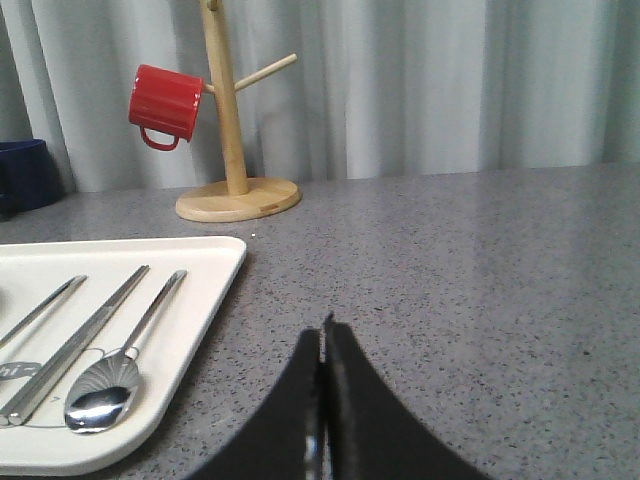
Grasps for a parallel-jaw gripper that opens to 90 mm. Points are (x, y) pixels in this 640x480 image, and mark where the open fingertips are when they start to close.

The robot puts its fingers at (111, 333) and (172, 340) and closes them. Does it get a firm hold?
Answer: Yes

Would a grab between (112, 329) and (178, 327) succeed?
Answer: Yes

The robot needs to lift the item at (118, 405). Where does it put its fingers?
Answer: [[118, 338], [161, 337]]

